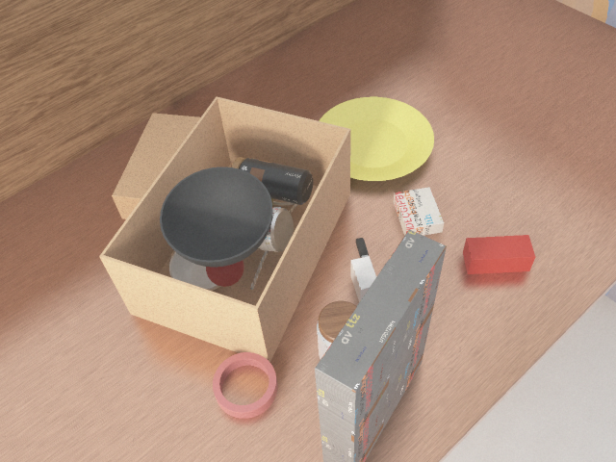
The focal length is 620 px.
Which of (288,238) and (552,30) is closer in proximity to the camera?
(288,238)

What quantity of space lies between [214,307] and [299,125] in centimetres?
37.7

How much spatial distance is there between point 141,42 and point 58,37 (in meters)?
0.171

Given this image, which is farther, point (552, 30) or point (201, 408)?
point (552, 30)

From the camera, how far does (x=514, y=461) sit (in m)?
1.712

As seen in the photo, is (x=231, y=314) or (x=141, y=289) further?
(x=141, y=289)

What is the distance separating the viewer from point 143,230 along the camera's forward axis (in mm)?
1016

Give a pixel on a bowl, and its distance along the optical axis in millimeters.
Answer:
[217, 217], 1036 millimeters

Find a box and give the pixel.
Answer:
[377,350]

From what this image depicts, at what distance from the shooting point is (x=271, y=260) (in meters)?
1.110

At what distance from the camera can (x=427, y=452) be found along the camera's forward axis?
0.893 metres

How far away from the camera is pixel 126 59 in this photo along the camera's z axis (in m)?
1.235

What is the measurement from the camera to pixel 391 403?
0.878 metres

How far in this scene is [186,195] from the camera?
3.332 ft

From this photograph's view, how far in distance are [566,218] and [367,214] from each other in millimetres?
363

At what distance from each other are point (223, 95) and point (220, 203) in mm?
442

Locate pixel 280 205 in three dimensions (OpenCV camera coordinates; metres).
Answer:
(-0.052, -0.049, 1.187)

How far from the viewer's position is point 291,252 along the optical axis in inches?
36.75

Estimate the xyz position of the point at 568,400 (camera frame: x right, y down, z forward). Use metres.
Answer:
(0.757, 0.494, 1.809)

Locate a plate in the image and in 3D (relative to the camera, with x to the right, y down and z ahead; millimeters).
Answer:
[383, 137], at (156, -194, 1285)
